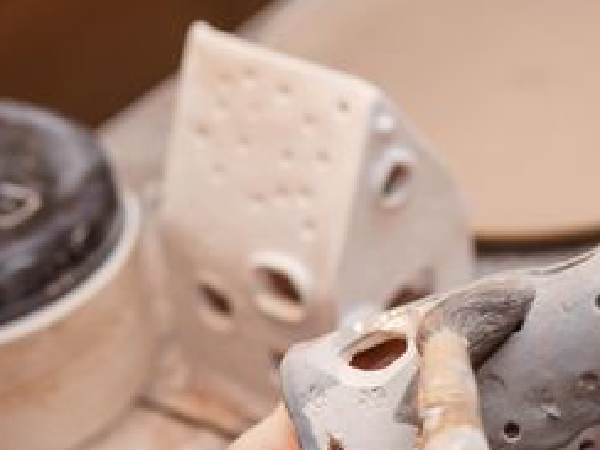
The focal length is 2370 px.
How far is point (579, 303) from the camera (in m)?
0.594
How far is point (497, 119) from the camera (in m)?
0.954
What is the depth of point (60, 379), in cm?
80.6
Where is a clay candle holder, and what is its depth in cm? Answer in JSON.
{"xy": [291, 212], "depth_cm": 78.0}
